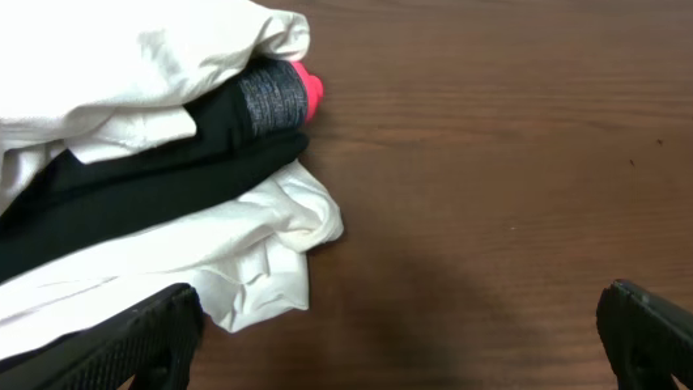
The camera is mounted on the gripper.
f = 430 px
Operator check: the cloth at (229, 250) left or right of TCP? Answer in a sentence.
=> To center on the cloth at (229, 250), the arm must translate left.
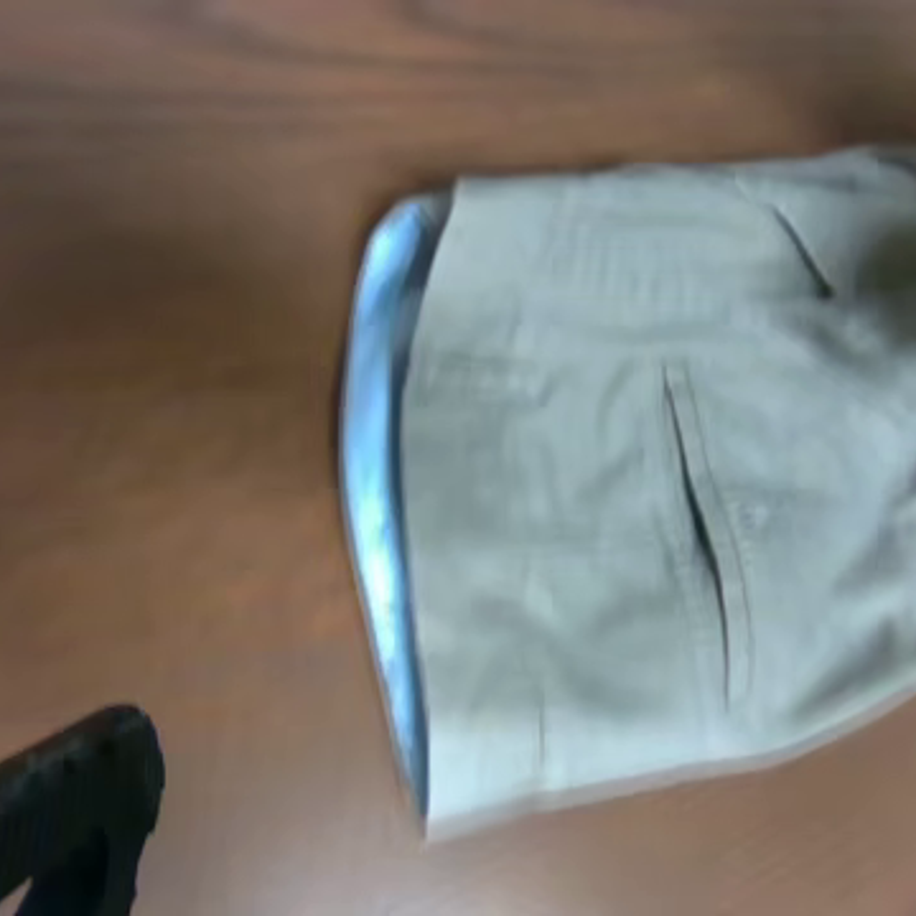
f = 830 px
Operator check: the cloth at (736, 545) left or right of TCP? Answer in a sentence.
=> To center on the cloth at (736, 545), the arm must translate right.
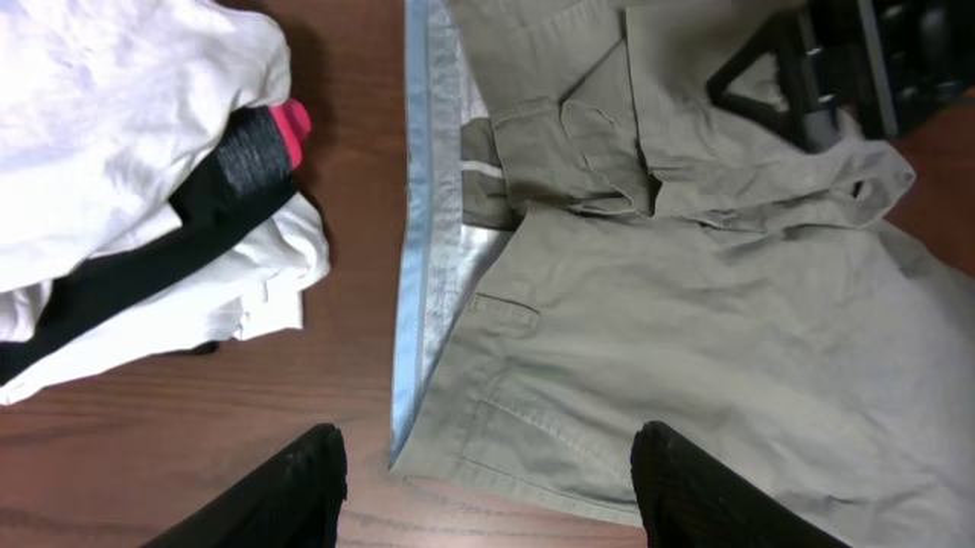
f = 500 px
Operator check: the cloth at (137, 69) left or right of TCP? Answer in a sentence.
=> To center on the cloth at (137, 69), the arm must translate left.
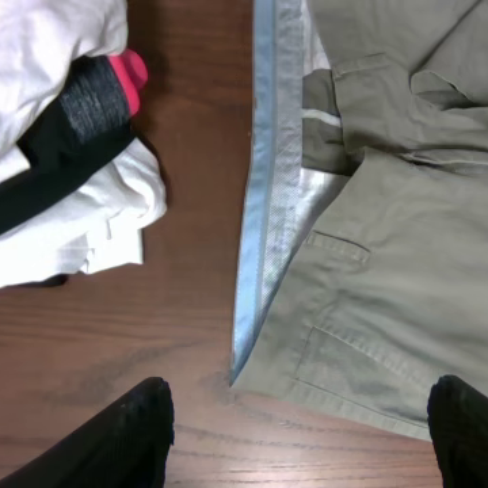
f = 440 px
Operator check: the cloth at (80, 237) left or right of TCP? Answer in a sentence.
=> To center on the cloth at (80, 237), the arm must translate left.
